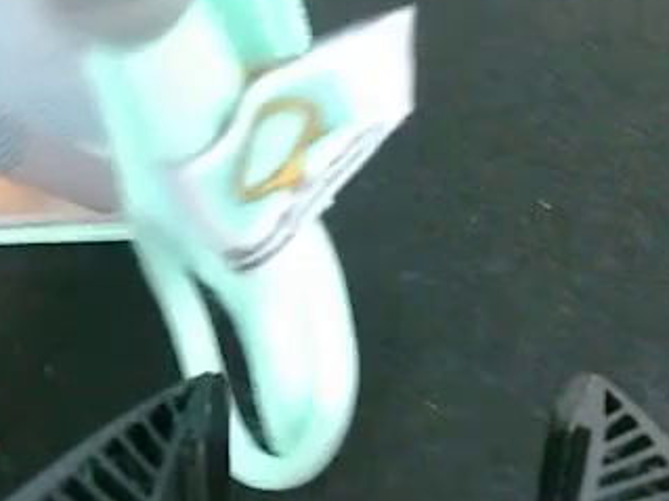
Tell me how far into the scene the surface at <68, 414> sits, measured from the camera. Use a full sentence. The distance from the camera to the surface at <68, 414> is 241mm.
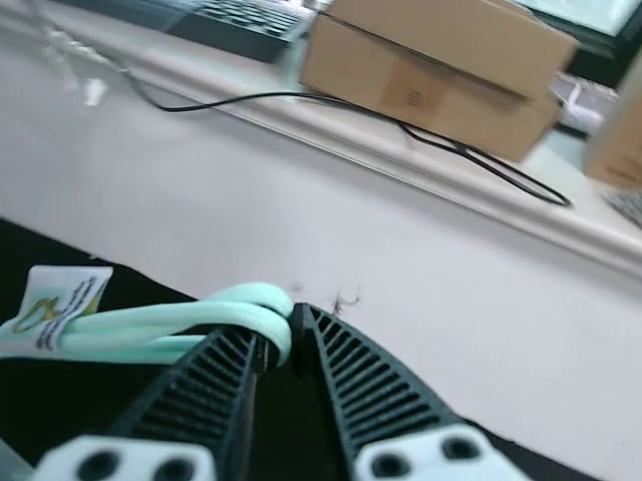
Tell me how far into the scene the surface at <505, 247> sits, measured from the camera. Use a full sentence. The distance from the camera to the surface at <505, 247> is 425mm.
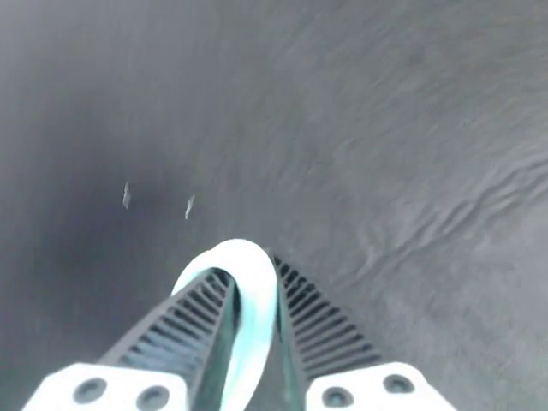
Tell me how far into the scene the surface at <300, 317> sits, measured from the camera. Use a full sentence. The distance from the camera to the surface at <300, 317> is 98mm.
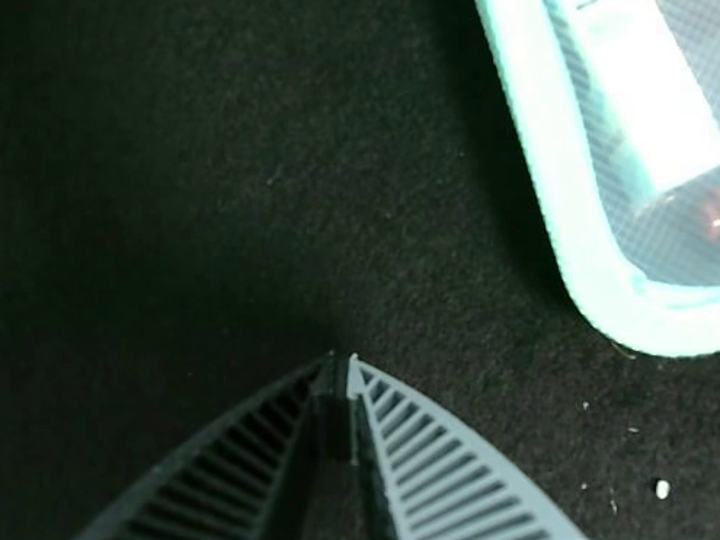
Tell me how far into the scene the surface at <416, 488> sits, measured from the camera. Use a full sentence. The distance from the camera to the surface at <416, 488> is 92mm.
